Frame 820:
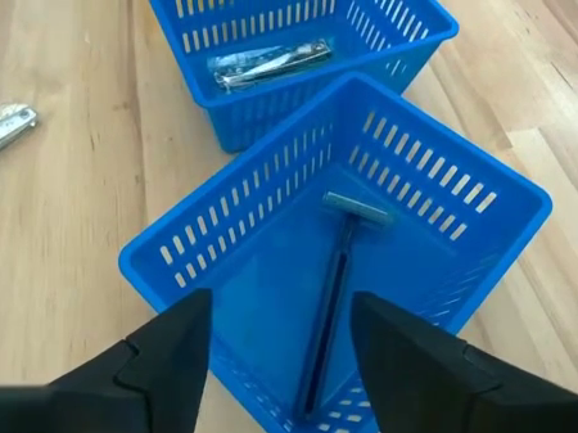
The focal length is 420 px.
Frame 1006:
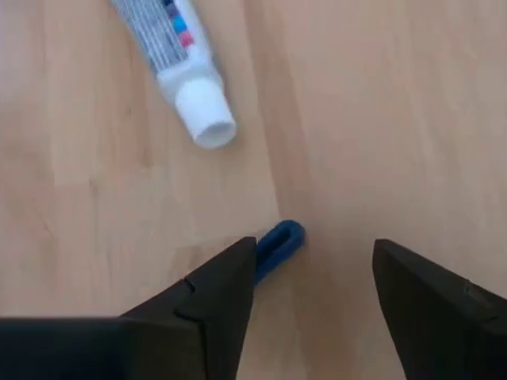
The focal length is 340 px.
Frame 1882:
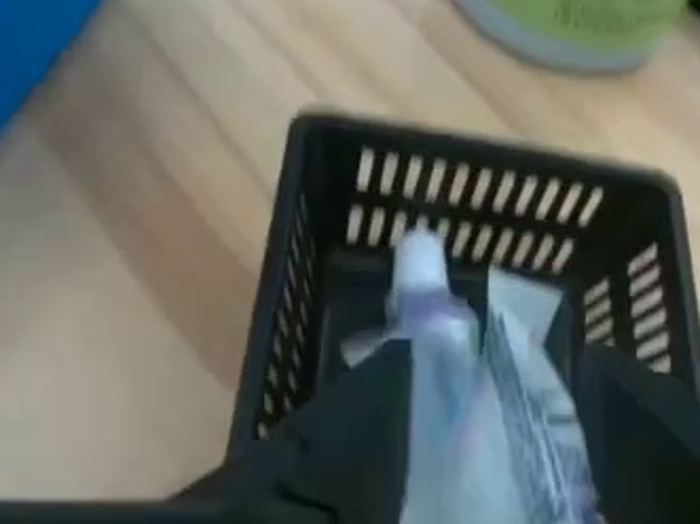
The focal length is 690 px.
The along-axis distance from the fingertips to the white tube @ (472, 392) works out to 2.6 in.
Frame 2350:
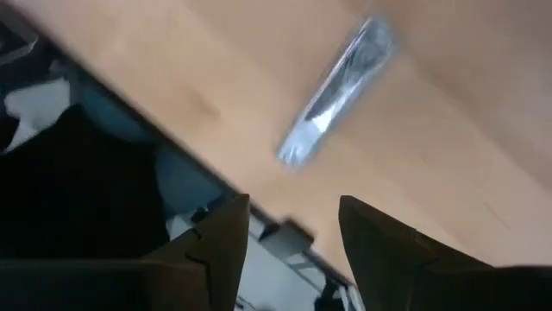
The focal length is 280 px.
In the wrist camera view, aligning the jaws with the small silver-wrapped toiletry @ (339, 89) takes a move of 0.7 in right and 1.6 in up.
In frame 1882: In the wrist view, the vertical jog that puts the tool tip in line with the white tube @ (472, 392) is 1.9 in down.
